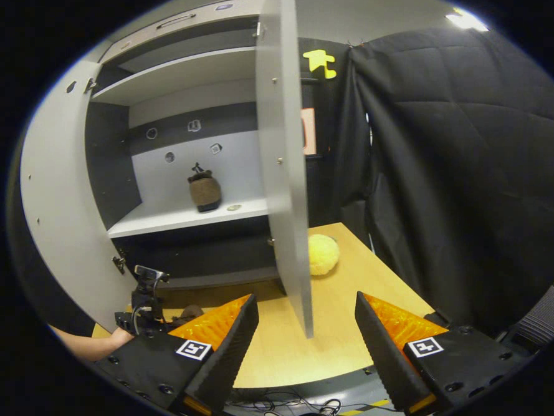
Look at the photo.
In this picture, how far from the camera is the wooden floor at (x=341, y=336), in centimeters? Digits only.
39.4

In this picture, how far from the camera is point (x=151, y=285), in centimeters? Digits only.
31.9

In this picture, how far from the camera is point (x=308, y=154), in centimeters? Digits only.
104.8

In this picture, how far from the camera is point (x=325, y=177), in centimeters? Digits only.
112.6

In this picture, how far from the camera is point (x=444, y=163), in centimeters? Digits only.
55.9

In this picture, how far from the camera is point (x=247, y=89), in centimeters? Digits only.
58.6

